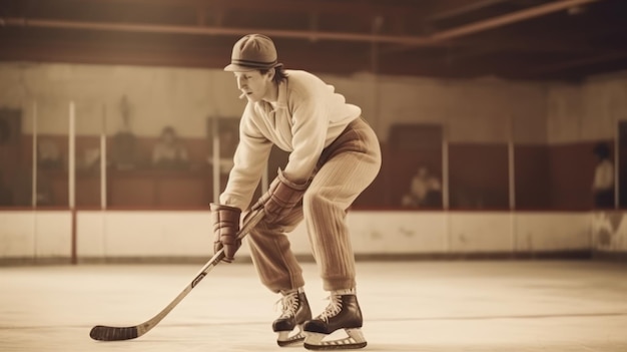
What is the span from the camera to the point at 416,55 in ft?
59.0

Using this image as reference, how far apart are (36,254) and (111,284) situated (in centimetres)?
393

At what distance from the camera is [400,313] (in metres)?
6.41

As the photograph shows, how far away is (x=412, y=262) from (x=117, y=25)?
5.02 metres

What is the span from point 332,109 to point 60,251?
906cm

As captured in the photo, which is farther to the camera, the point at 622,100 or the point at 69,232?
the point at 622,100

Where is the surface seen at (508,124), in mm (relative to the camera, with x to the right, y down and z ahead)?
(3235, -848, 17016)

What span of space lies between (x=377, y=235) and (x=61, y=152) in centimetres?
538

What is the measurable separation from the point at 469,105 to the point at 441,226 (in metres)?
4.93

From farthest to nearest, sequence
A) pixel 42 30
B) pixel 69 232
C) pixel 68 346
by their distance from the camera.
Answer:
pixel 42 30, pixel 69 232, pixel 68 346

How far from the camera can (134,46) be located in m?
16.2

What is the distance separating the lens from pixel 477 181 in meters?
18.7

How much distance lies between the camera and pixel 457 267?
12.5 m

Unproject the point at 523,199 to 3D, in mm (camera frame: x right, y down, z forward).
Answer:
(3955, 434, 19312)

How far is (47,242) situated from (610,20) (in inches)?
329

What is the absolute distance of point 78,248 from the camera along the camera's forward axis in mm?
13070

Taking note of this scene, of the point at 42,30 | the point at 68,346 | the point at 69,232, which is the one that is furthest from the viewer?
the point at 42,30

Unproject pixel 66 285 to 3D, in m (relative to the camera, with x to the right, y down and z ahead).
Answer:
(-2.21, 0.98, 9.17)

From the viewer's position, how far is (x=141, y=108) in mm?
16812

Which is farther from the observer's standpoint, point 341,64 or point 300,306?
point 341,64

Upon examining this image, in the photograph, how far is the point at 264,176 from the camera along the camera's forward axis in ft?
48.0

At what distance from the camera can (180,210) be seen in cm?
1334

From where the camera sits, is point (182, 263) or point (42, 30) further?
point (42, 30)
